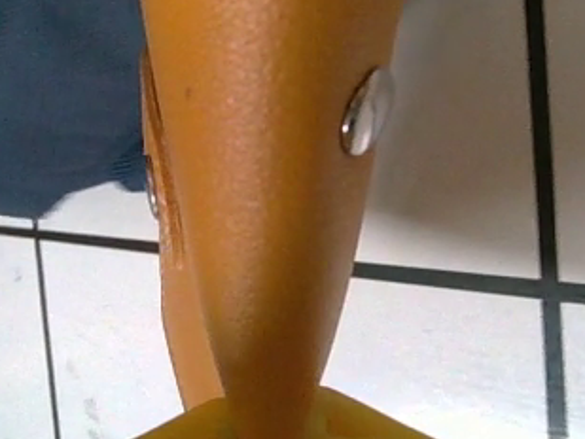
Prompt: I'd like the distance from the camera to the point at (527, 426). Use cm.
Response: 15.9 centimetres

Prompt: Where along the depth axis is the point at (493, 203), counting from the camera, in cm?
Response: 15.6 centimetres

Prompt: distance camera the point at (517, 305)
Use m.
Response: 0.156 metres

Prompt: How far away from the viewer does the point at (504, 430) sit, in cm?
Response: 16.3 centimetres

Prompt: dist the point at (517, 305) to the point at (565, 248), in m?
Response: 0.016 metres

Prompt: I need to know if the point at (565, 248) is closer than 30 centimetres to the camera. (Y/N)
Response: Y

